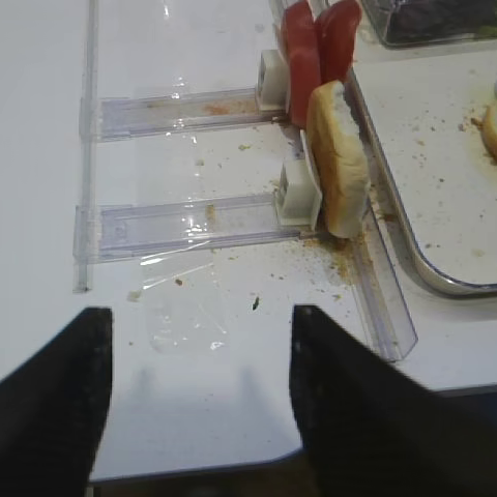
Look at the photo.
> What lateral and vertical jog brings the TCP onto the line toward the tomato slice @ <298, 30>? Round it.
right 7 centimeters; up 7 centimeters
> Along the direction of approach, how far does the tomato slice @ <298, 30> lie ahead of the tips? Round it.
about 24 centimeters
